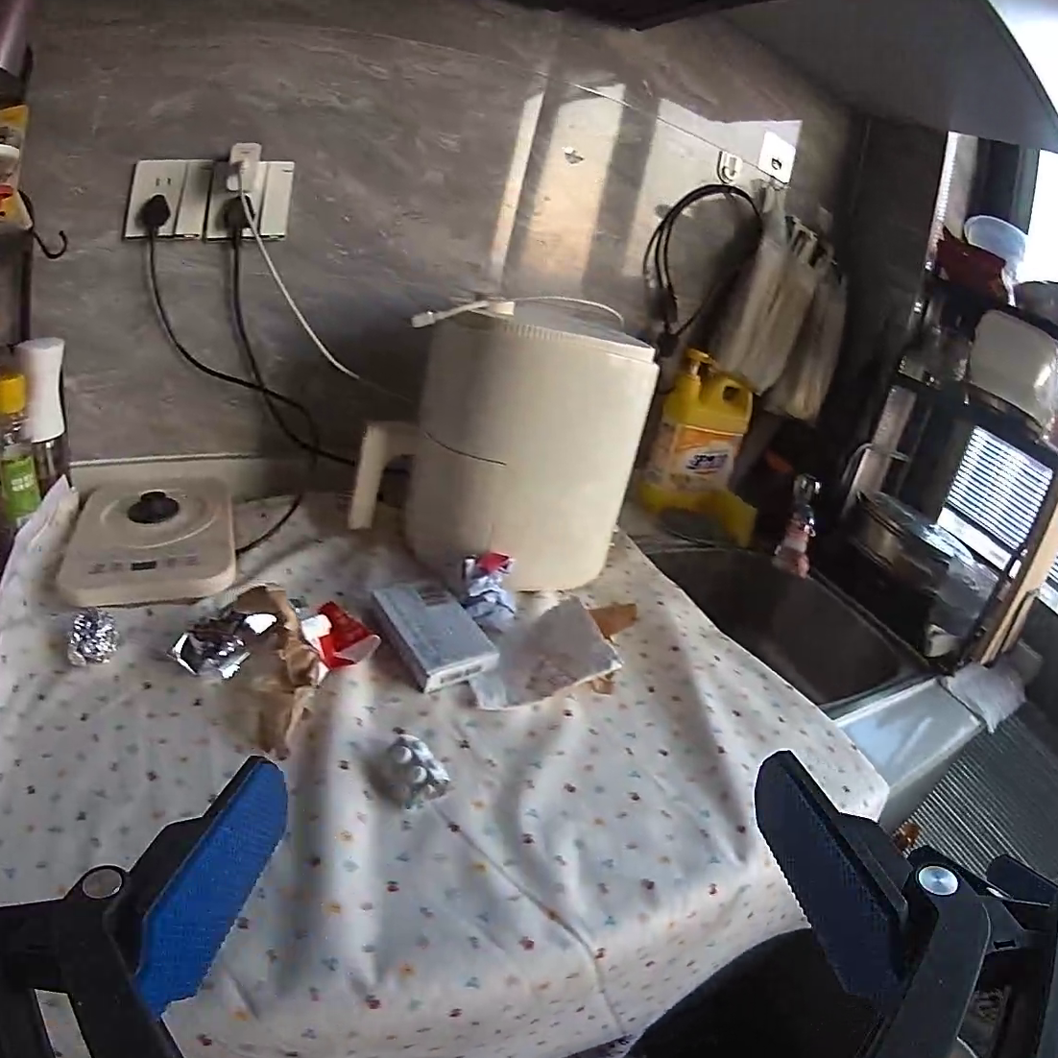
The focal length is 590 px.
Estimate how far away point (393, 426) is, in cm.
54.4
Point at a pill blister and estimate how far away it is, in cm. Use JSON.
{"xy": [411, 768], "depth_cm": 34.7}
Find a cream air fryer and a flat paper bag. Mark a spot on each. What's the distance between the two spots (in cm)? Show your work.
Cream air fryer: pixel (534, 451), depth ~ 49.5 cm
Flat paper bag: pixel (558, 653), depth ~ 46.3 cm
Offset across the image ~ 16.9 cm
Depth offset = 49.5 - 46.3 = 3.2 cm
Total distance = sqrt(offset across the image**2 + depth offset**2) = sqrt(16.9**2 + 3.2**2) = 17.2 cm
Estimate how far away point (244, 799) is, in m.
0.091
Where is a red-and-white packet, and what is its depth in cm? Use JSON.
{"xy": [342, 634], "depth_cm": 43.4}
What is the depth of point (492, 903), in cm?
29.8
